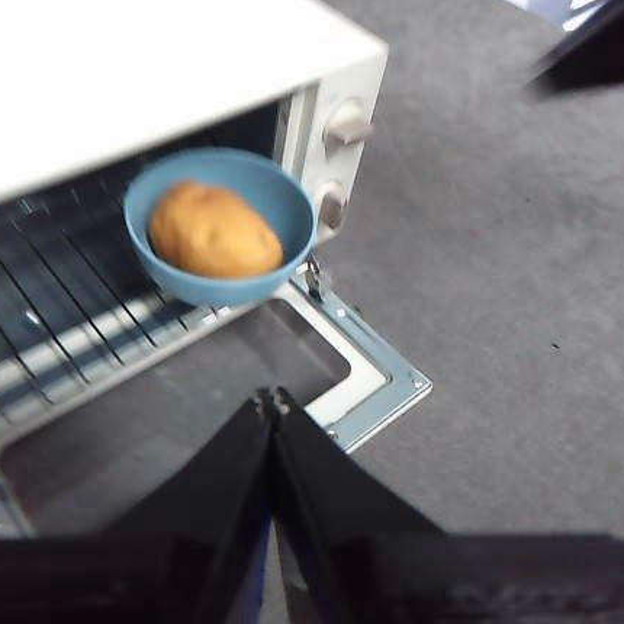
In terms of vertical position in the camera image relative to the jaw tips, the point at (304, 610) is further down.
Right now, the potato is 29.2 cm from the gripper tips.
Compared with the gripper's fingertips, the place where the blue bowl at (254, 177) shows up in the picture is higher.
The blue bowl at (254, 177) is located 34.3 cm from the end effector's fingertips.
